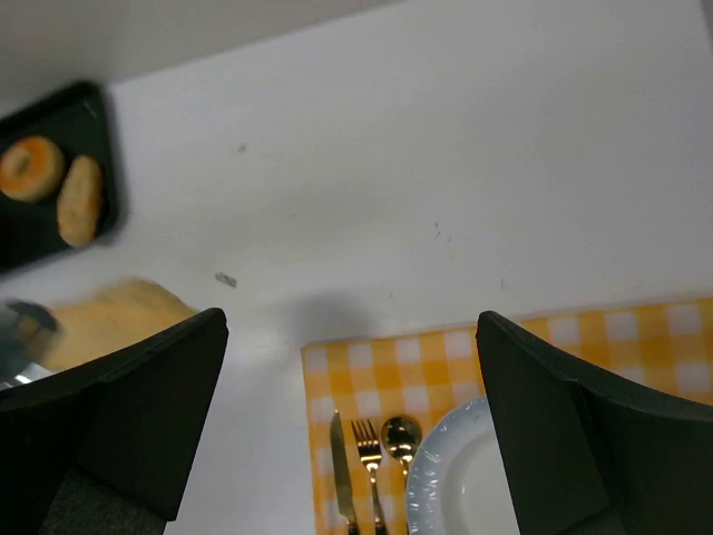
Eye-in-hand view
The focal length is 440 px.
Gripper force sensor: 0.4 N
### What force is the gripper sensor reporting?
0.4 N

### How far does the camera sit from the spot at [78, 201]? A rough figure will do. Write numbers in words.
Twenty-two inches

### Find the distance between the black tray at [56, 123] and the camera. A rough figure will do. Write numbers in words.
Twenty-five inches

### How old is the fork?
The photo can't show how old the fork is.

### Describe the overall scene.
A white table is seen from above, with a dark tray of baked goods at the left and a place setting on a checked mat at the bottom right. The setting has a plate, a knife, a fork and a spoon. Two dark gripper fingers reach in from the bottom, and something blurry and tan is near the left one.

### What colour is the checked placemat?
Yellow-orange and white

